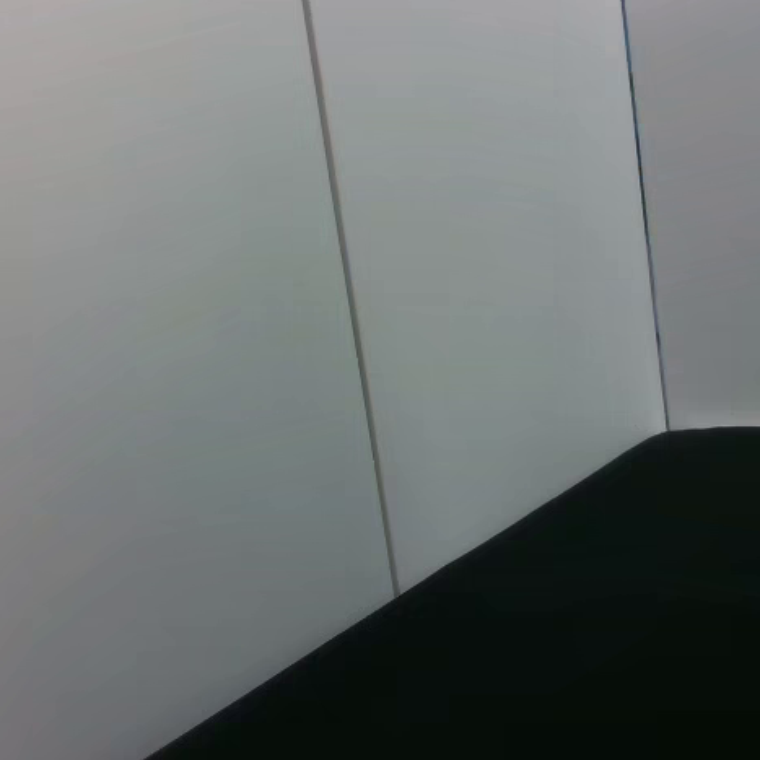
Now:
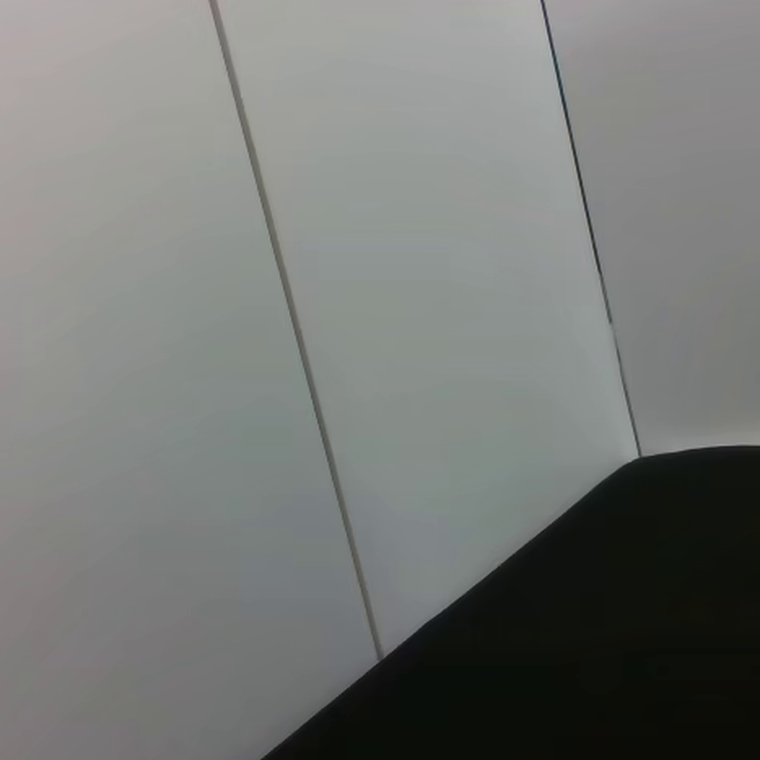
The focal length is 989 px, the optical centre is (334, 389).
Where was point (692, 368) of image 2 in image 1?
[730, 346]
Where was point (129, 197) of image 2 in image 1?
[197, 109]
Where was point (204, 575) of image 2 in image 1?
[234, 487]
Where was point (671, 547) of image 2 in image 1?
[690, 516]
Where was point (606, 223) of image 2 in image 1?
[660, 193]
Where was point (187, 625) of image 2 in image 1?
[215, 533]
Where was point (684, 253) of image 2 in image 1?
[735, 230]
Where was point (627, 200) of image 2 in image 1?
[684, 172]
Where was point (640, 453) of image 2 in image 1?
[668, 427]
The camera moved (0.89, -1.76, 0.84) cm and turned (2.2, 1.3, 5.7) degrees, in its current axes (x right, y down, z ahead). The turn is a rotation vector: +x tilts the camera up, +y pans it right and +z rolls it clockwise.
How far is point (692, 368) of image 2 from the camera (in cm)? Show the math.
Match in image 1: (730, 346)
Lens distortion: small
With the camera's turn undone = (730, 346) rotated by (-2.2, -1.3, -5.7) degrees = (699, 347)
Parallax in y = 347 - 368 = -21 px
Pixels from centre = 347 - 389 = -42 px
Depth = (focal length * move down - pixels from centre * move ahead) / parallax = (989 * (-1.76) - (-42) * 0.84) / (-21) = (-1740.64 - (-35.28)) / (-21) = -1705.36 / (-21) = 81.2 cm
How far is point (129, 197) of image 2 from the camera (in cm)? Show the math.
Match in image 1: (197, 109)
Lens distortion: small
With the camera's turn undone = (197, 109) rotated by (-2.2, -1.3, -5.7) degrees = (150, 165)
Parallax in y = 165 - 197 = -32 px
Pixels from centre = 165 - 389 = -224 px
Depth = (focal length * move down - pixels from centre * move ahead) / parallax = (989 * (-1.76) - (-224) * 0.84) / (-32) = (-1740.64 - (-188.16)) / (-32) = -1552.48 / (-32) = 48.5 cm
